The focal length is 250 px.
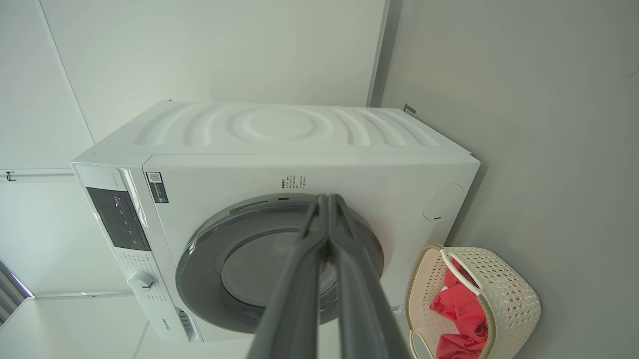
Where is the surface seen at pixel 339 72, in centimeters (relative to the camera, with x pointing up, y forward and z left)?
(49.1, 93.7, -8.1)

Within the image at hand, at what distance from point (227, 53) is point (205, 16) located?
119 mm

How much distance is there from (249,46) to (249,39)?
0.020 m

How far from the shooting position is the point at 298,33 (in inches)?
33.51

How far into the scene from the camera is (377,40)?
2.933 ft

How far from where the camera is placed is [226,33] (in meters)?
0.818

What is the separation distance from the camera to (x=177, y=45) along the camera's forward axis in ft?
2.625

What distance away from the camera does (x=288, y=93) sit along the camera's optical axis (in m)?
0.957

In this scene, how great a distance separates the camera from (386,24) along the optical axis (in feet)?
2.854

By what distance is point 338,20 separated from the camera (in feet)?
2.772

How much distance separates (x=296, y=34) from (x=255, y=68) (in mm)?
188

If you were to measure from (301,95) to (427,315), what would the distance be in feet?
2.824

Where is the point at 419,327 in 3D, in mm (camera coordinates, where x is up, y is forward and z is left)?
(-333, 625, -261)

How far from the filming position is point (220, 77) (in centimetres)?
89.1

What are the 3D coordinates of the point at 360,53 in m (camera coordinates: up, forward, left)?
(0.551, 0.911, -0.156)

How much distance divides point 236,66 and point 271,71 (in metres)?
0.125

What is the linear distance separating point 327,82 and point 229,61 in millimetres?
363

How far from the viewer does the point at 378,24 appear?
868mm
